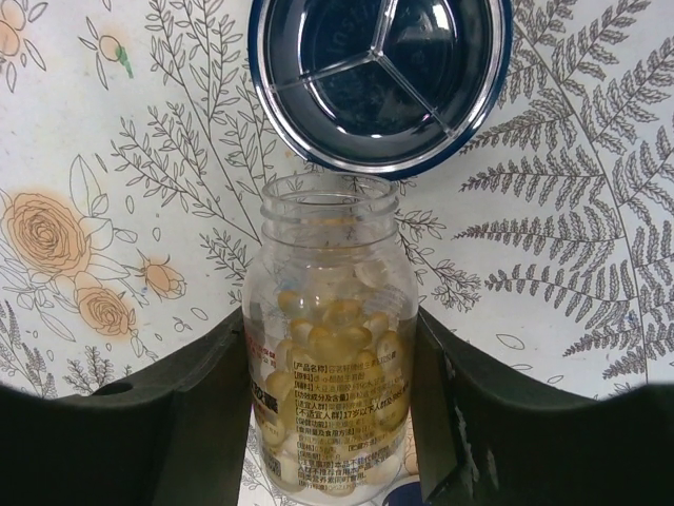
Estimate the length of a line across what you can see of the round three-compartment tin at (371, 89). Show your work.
Actual size ~ 7.1 cm
Endpoints: (255, 89), (500, 89)
Size in the image = 500 - 255 = 245 px
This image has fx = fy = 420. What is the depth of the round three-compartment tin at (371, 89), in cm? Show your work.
Depth = focal length * actual size / size in the image = 420 * 7.1 / 245 = 12.2 cm
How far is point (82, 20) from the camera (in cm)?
14.1
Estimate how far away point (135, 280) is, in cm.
18.2
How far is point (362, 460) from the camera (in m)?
0.114
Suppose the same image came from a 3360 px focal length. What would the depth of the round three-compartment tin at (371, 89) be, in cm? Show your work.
Depth = focal length * actual size / size in the image = 3360 * 7.1 / 245 = 97.4 cm
